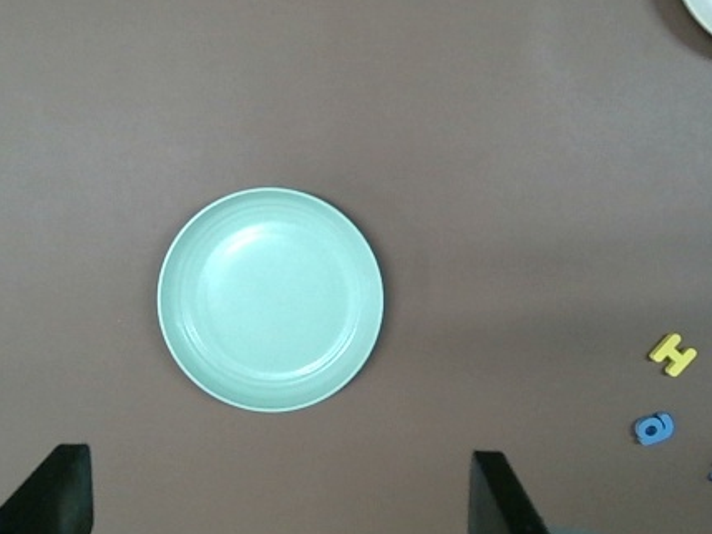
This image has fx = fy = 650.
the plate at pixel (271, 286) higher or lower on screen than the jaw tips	higher
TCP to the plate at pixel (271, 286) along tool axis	42.5 cm
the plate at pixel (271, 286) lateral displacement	left: 3.7 cm
